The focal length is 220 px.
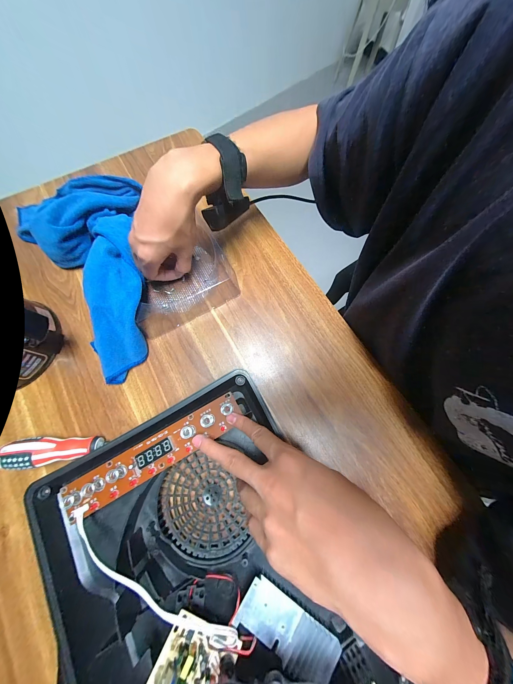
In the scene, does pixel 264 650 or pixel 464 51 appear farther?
pixel 264 650

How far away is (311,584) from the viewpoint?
0.454 ft

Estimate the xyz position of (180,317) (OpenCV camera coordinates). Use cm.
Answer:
(-12.1, -3.9, 34.2)

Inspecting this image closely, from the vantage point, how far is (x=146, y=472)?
0.238 meters

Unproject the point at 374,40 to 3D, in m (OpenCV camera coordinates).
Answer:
(0.737, -1.884, 1.346)

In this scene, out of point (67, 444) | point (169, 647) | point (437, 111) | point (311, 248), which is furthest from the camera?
point (311, 248)

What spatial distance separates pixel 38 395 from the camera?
12.17 inches

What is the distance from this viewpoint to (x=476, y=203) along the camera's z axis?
152 mm

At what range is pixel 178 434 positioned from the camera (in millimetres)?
251

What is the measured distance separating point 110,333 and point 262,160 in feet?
0.989

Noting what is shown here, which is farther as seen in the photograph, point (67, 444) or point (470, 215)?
point (67, 444)

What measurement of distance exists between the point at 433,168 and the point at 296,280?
0.686 feet

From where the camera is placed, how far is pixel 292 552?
0.148 metres

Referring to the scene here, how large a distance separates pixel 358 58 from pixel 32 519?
2.521 metres

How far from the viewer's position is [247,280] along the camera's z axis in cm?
36.3

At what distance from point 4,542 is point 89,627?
0.156m

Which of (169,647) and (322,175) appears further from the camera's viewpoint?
(322,175)

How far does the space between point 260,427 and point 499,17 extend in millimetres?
315

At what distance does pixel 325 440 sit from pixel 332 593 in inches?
6.76

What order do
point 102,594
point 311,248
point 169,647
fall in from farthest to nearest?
point 311,248 → point 102,594 → point 169,647

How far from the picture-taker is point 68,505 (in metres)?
0.219

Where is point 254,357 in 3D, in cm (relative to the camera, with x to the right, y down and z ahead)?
(-0.2, 2.3, 32.5)

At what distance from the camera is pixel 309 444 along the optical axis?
29.1 cm
